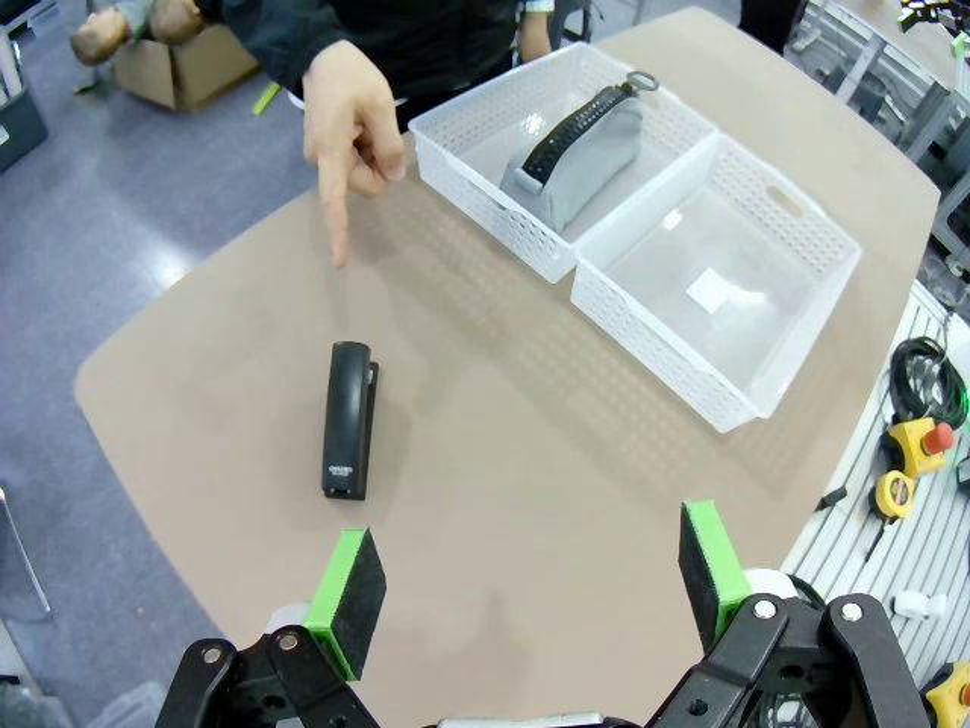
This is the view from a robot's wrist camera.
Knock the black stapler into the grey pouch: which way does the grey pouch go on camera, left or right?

Right.

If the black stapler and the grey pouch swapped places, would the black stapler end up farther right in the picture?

Yes.

